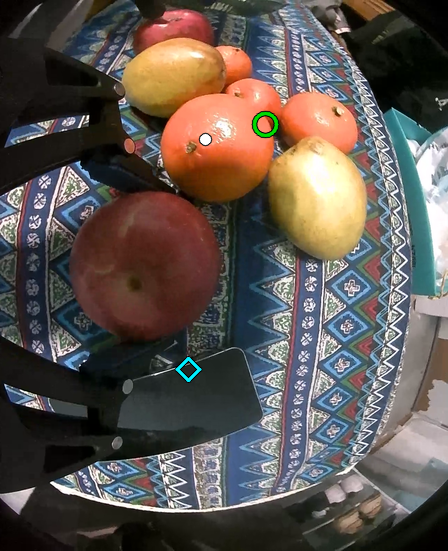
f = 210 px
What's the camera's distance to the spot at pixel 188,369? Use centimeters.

approximately 12.8cm

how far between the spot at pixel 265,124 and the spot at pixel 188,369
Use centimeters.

approximately 15.5cm

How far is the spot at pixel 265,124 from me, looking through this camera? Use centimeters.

approximately 9.5cm

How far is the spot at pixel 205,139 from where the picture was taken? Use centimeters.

approximately 8.8cm

